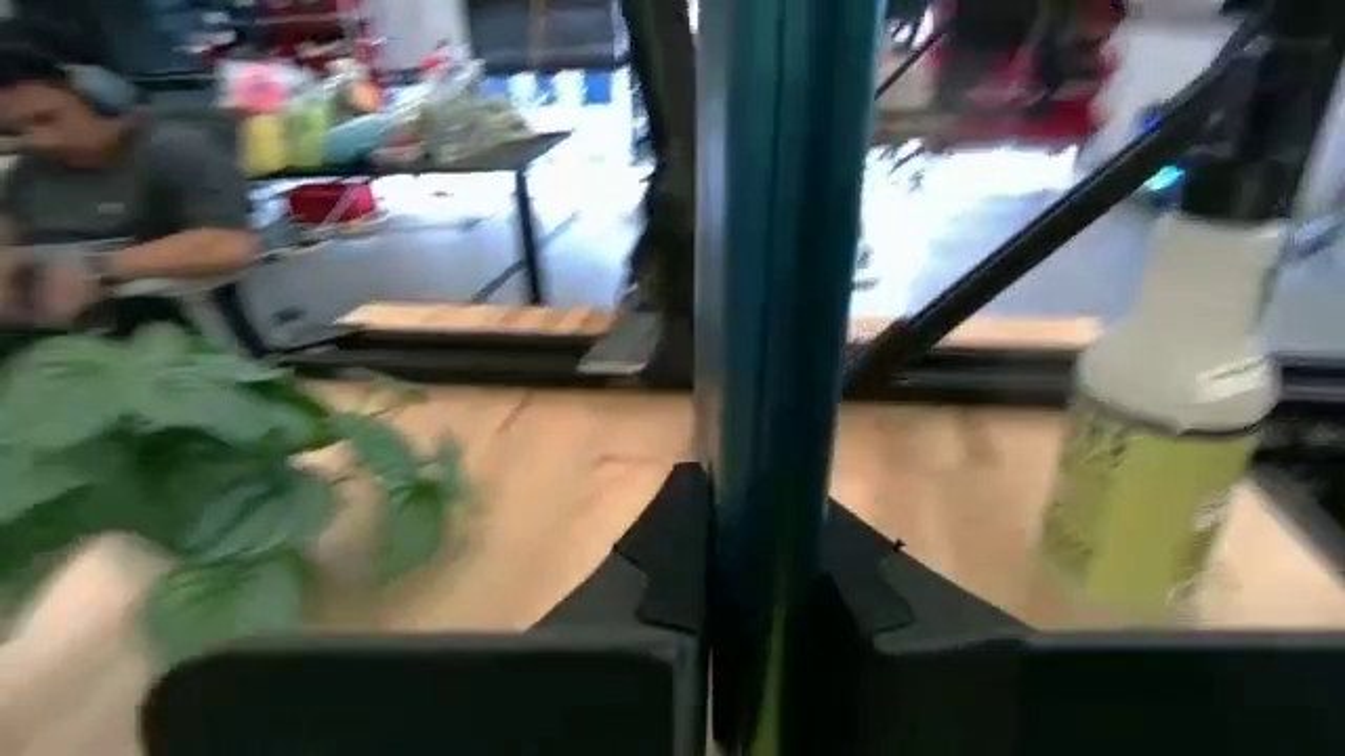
Query: how big is the bottle seen at (1173, 374) lengthwise
In centimetres, please. Just the number.
Result: 17.8
Query: The bottle seen at (1173, 374) is how far from the camera? In centimetres, please. Just the number.
Result: 27.5
